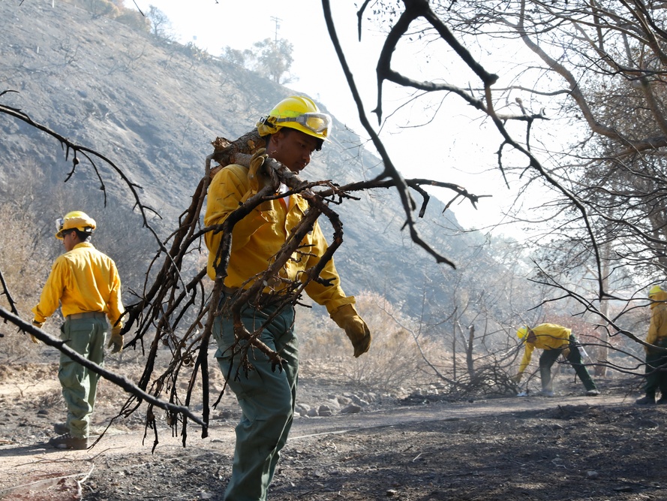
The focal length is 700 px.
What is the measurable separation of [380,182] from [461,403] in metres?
9.83

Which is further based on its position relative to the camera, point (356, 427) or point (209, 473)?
point (356, 427)

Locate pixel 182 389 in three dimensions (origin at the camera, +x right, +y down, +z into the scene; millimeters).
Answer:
(-2458, 2262, 11322)

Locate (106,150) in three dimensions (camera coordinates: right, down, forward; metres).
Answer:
(-12.56, -5.51, 38.32)

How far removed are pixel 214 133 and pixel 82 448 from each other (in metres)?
45.2

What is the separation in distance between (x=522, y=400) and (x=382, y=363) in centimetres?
471

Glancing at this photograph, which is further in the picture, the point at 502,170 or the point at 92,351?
the point at 92,351

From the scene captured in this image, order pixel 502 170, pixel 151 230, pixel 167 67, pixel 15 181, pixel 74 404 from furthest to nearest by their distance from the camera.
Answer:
pixel 167 67 > pixel 15 181 > pixel 74 404 > pixel 151 230 > pixel 502 170

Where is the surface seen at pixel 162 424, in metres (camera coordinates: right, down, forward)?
(-1.85, 1.88, 7.51)

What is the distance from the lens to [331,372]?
1609 centimetres

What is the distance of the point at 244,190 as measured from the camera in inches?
115

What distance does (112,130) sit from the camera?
4054 centimetres

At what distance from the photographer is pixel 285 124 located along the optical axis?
3074 millimetres

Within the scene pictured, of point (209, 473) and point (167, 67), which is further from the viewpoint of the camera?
point (167, 67)

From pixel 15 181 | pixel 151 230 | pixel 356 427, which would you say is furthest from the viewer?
pixel 15 181

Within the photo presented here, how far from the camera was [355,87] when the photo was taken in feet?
3.33

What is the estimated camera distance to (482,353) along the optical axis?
31.2 m

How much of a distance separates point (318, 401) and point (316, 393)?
0.93m

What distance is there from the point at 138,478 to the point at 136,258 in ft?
67.4

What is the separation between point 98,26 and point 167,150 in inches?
655

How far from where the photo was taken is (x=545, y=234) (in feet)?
22.9

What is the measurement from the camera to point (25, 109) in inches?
1344

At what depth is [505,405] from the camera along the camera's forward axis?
1008cm
